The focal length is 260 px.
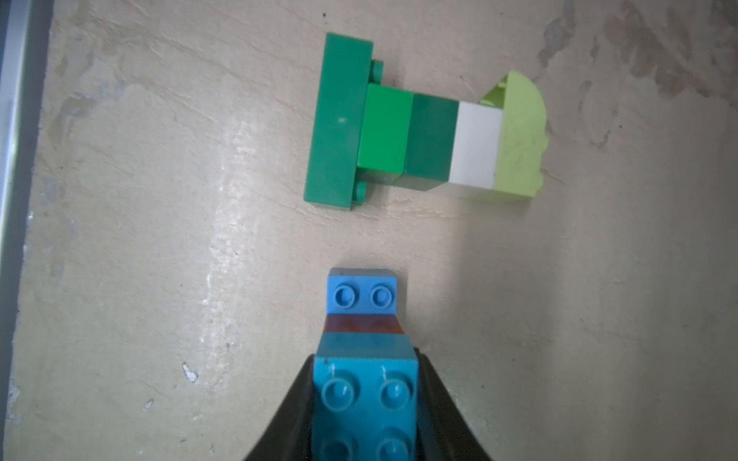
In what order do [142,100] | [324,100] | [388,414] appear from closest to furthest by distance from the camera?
[388,414] → [324,100] → [142,100]

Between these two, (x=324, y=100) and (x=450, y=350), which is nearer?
(x=324, y=100)

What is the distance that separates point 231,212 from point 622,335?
203 millimetres

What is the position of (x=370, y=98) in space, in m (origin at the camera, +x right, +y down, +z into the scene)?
(0.002, -0.046, 0.098)

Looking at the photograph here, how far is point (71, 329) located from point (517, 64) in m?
0.24

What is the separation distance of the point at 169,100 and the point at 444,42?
0.13 metres

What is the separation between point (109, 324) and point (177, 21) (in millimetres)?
133

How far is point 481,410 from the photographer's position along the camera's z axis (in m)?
0.13

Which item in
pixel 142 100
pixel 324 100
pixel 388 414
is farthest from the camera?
pixel 142 100

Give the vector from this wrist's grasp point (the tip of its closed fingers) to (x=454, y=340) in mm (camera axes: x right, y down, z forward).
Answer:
(43, 1, 32)

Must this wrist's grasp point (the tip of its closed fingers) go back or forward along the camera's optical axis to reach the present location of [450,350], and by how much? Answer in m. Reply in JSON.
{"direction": "forward", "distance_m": 0.032}

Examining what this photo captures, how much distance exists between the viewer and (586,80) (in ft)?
0.42

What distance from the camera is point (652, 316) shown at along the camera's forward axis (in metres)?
0.13

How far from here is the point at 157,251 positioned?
11.9cm

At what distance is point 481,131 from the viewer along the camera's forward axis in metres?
0.10

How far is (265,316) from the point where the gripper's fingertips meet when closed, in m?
0.06

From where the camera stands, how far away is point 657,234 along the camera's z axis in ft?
0.44

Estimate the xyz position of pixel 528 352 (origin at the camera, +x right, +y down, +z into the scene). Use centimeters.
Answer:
(8.2, 5.8, 13.0)

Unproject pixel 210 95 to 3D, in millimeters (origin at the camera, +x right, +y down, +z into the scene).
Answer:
(-70, -57, 118)

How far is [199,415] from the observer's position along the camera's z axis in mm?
123

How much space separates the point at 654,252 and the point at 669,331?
40 mm

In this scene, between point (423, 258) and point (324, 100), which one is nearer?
point (324, 100)

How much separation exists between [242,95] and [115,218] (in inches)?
3.07

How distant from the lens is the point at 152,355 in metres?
0.12

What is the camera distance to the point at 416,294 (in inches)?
4.94

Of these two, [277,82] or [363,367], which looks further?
[277,82]

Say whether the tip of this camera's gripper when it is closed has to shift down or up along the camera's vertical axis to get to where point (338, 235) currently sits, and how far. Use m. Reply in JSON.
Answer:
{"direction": "up", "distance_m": 0.048}
